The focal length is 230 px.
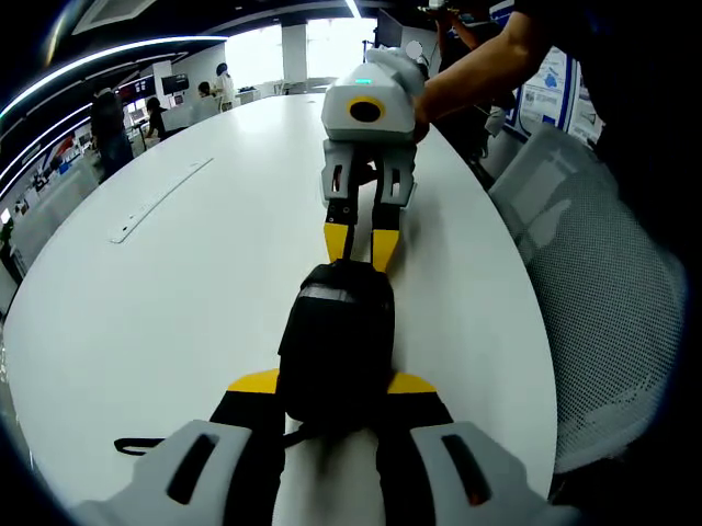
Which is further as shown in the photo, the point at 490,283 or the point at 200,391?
the point at 490,283

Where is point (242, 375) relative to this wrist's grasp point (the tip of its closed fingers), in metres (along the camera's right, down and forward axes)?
(-0.075, 0.019, 0.028)

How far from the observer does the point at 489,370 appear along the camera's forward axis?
0.482ft

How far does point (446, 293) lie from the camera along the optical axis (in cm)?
20.0

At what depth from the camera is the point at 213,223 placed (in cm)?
26.2

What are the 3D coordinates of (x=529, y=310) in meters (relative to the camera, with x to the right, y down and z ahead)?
(0.197, 0.045, 0.184)

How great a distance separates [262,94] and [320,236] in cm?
583.4

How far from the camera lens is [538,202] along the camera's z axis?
26.6 centimetres

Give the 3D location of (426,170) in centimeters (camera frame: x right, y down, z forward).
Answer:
(15.5, -18.1, 38.7)

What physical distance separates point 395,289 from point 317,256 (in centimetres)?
8.0

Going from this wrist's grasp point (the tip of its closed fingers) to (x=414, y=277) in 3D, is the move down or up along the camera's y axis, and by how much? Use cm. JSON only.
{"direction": "up", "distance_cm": 4.9}

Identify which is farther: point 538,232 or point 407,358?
point 538,232

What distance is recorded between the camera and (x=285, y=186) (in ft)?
1.056

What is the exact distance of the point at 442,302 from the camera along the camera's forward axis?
0.192m

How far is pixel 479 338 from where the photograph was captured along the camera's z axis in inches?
6.61

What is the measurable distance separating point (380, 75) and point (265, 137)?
0.500 metres

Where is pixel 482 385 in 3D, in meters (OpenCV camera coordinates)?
(0.108, 0.091, 0.140)

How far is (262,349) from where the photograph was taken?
6.28 inches

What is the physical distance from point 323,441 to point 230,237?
0.224m

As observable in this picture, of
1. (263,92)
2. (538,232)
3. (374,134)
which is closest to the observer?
(374,134)

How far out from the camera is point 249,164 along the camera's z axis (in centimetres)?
38.6

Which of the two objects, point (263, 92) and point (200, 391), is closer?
point (200, 391)

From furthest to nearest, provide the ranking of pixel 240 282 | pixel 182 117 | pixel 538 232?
pixel 182 117, pixel 538 232, pixel 240 282

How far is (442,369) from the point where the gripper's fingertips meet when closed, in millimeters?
82

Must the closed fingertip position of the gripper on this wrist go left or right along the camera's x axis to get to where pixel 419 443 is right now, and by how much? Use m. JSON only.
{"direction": "right", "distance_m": 0.020}

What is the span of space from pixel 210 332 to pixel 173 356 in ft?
0.136

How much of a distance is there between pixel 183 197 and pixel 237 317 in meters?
0.276
